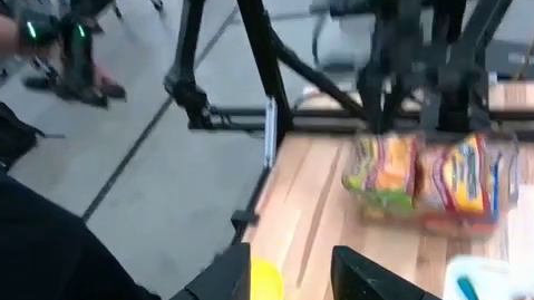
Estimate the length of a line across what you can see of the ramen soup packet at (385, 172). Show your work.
Real size ≈ 10.8 cm
Edge pixels: (347, 167), (414, 176)
Size in the image = √((414 − 347)² + (176 − 167)²) = 68 px
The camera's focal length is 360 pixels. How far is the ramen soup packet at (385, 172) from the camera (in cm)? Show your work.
Depth = focal length × real size ÷ size in the image = 360 × 10.8 ÷ 68 = 57.2 cm
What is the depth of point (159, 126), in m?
2.436
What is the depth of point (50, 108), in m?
3.030
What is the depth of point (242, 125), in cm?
92.7
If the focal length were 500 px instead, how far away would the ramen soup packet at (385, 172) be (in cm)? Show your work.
Depth = focal length × real size ÷ size in the image = 500 × 10.8 ÷ 68 = 79.4 cm
